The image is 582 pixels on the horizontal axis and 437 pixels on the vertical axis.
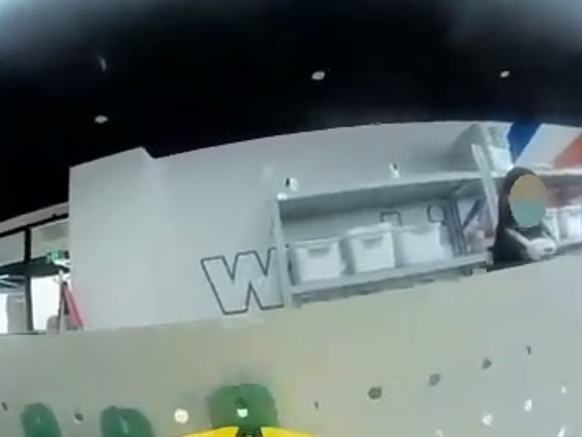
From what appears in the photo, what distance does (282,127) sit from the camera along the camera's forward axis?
289.5cm

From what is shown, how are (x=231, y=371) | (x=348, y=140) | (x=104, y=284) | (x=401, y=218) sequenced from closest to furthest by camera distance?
1. (x=231, y=371)
2. (x=104, y=284)
3. (x=401, y=218)
4. (x=348, y=140)

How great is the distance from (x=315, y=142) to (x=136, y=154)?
4.985 ft

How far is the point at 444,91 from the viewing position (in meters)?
2.679

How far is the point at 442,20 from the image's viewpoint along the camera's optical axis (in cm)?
197.2

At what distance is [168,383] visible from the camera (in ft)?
0.391

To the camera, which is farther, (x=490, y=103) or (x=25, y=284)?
(x=25, y=284)

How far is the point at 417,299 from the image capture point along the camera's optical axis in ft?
0.427

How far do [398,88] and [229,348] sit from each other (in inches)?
113.03

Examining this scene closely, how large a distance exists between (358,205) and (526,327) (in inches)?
95.86

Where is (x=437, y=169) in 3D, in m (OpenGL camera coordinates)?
(1.299, 0.462, -2.886)

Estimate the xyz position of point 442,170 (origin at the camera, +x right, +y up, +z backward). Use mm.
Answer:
(1347, 451, -2882)

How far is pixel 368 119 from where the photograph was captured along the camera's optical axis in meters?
2.963

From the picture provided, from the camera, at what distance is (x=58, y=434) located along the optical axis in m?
0.110

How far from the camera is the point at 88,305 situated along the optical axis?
2337mm

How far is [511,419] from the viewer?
4.56 inches

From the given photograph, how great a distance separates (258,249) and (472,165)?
1882 mm

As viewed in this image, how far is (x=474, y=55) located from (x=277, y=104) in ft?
5.427

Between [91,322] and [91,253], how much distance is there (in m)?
0.563

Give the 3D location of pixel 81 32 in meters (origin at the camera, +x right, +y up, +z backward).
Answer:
(-1.148, 1.145, -1.555)

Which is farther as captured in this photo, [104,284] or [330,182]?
[330,182]

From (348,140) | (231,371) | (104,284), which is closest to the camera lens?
(231,371)
